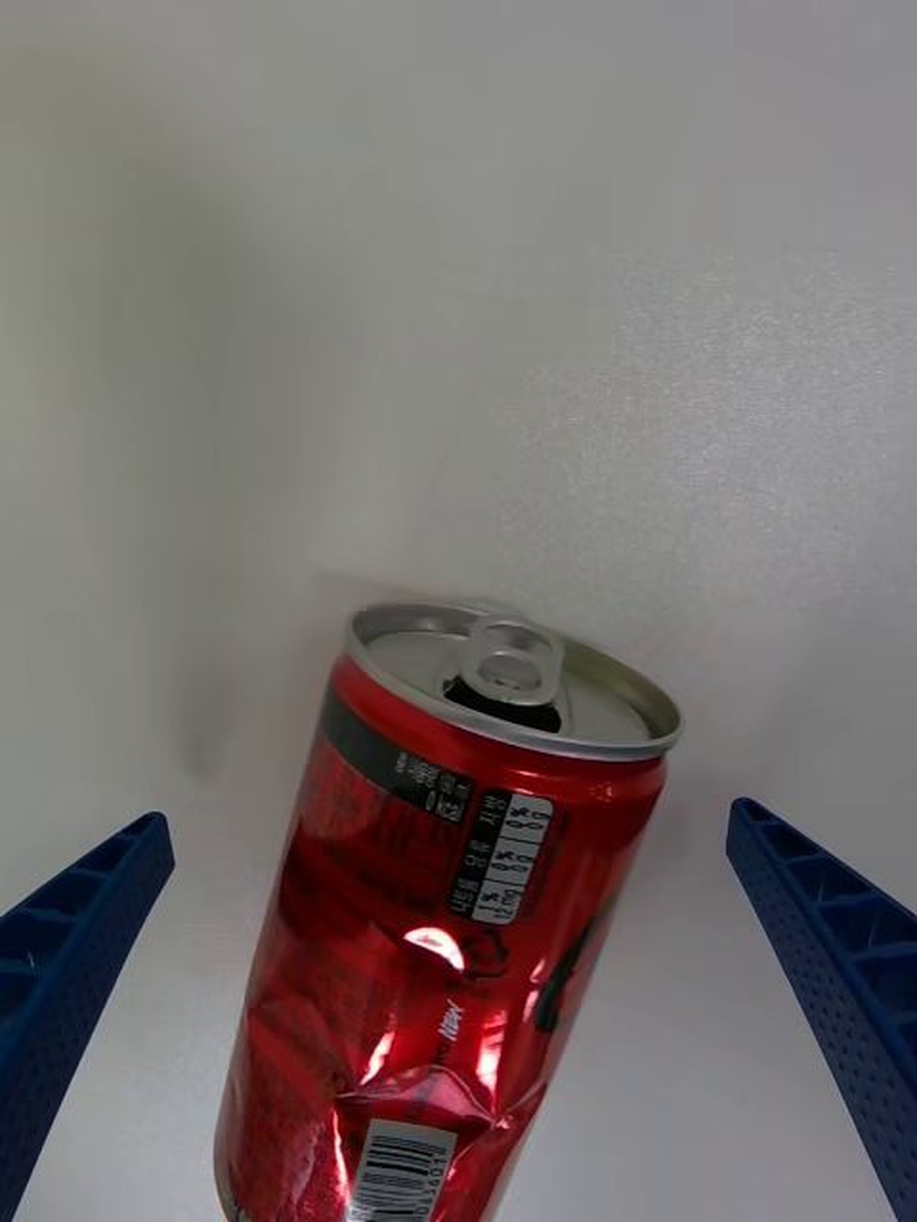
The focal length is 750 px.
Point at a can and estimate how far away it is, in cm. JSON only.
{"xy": [447, 919], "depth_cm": 9.6}
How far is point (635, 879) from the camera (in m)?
0.148
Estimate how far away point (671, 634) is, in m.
0.137
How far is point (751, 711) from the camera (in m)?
0.139
